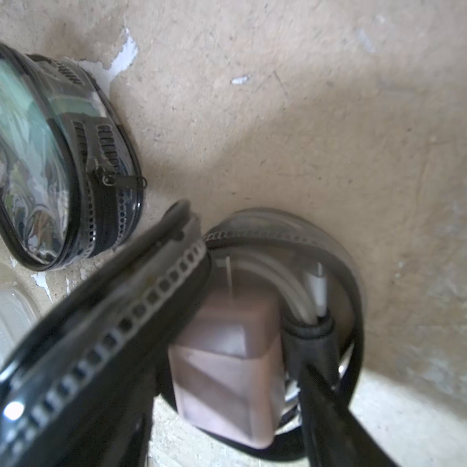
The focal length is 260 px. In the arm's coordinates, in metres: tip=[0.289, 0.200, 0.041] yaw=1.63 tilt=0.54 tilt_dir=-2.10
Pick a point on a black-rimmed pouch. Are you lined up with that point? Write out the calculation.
Black-rimmed pouch: at (357, 323)
Where the gripper would land: (256, 337)
Error right in the picture: about 0.041 m
Error up in the picture: about 0.020 m
Picture right, in the arm's axes = (cos(yaw), sin(yaw)) = (cos(1.63), sin(1.63)) = (-0.059, 0.998)
Picture up, in the arm's axes = (-sin(yaw), cos(yaw)) = (-0.998, -0.059)
Move = error right * picture right + error up * picture up = 0.041 * (-0.059, 0.998) + 0.020 * (-0.998, -0.059) = (-0.022, 0.040) m
Goal = tip + move = (0.289, 0.200) + (-0.022, 0.040) = (0.267, 0.240) m
Length of the move = sqrt((-0.022)^2 + 0.040^2) = 0.046 m
Lined up (within 0.02 m)? 0.046 >= 0.02, so no
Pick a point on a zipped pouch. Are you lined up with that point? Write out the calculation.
Zipped pouch: at (22, 162)
Where the gripper would land: (256, 337)
Error right in the picture: about -0.108 m
Error up in the picture: about 0.076 m
Picture right, in the arm's axes = (cos(yaw), sin(yaw)) = (cos(1.63), sin(1.63)) = (-0.059, 0.998)
Picture up, in the arm's axes = (-sin(yaw), cos(yaw)) = (-0.998, -0.059)
Move = error right * picture right + error up * picture up = -0.108 * (-0.059, 0.998) + 0.076 * (-0.998, -0.059) = (-0.069, -0.112) m
Goal = tip + move = (0.289, 0.200) + (-0.069, -0.112) = (0.220, 0.088) m
Length of the move = sqrt((-0.069)^2 + (-0.112)^2) = 0.132 m
Lined up (within 0.02 m)? 0.132 >= 0.02, so no
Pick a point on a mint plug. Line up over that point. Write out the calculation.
Mint plug: at (15, 97)
Where the gripper would land: (256, 337)
Error right in the picture: about -0.101 m
Error up in the picture: about 0.100 m
Picture right, in the arm's axes = (cos(yaw), sin(yaw)) = (cos(1.63), sin(1.63)) = (-0.059, 0.998)
Picture up, in the arm's axes = (-sin(yaw), cos(yaw)) = (-0.998, -0.059)
Move = error right * picture right + error up * picture up = -0.101 * (-0.059, 0.998) + 0.100 * (-0.998, -0.059) = (-0.094, -0.107) m
Goal = tip + move = (0.289, 0.200) + (-0.094, -0.107) = (0.195, 0.093) m
Length of the move = sqrt((-0.094)^2 + (-0.107)^2) = 0.142 m
Lined up before moving (within 0.02 m)? 0.142 >= 0.02, so no
